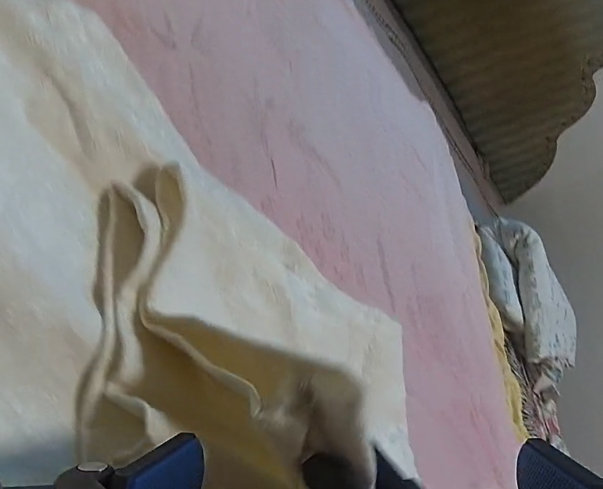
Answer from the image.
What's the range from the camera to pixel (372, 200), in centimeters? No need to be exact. 50 centimeters.
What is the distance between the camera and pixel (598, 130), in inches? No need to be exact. 78 inches or so.
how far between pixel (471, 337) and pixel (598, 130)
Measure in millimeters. I'd say 1768 millimeters.
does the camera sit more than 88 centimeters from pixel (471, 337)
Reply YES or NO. NO
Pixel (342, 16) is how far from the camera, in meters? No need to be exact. Somewhere near 0.67 meters.
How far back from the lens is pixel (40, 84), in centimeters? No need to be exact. The depth is 18 centimeters.
